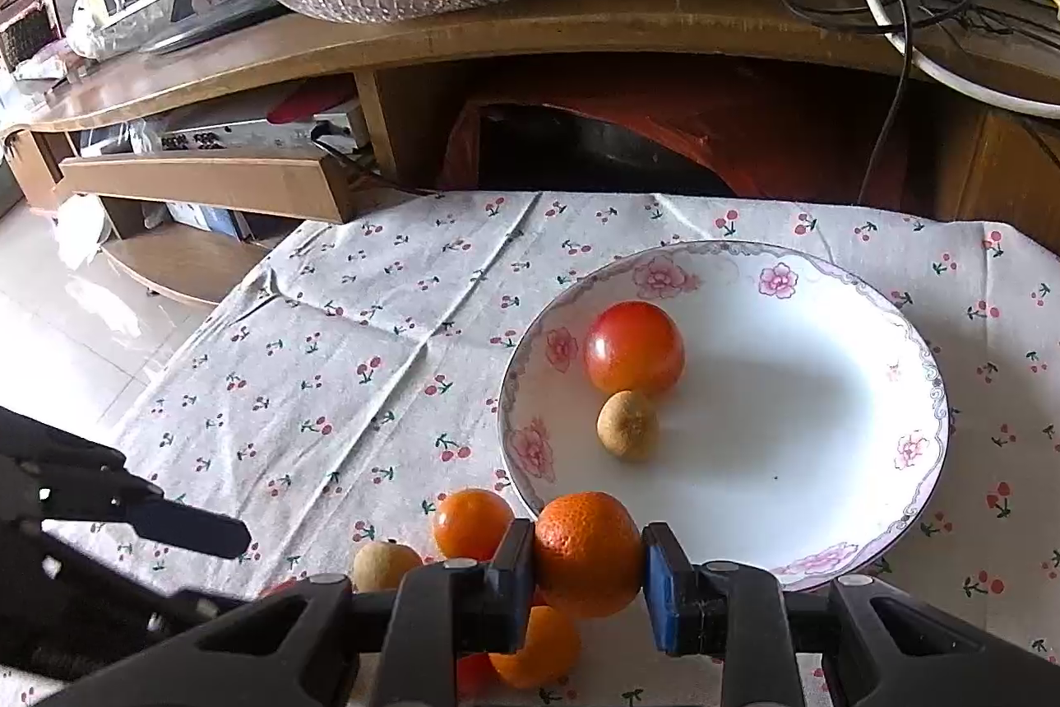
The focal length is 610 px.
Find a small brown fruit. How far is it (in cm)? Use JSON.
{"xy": [627, 425], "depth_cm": 23.9}
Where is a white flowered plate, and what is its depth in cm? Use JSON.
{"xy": [852, 496], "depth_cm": 22.1}
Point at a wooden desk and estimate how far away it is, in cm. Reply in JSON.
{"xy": [497, 28], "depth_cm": 30.0}
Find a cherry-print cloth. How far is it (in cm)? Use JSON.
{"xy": [351, 389], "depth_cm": 31.0}
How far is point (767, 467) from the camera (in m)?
0.24
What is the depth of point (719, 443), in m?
0.25
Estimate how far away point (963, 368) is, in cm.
26.2
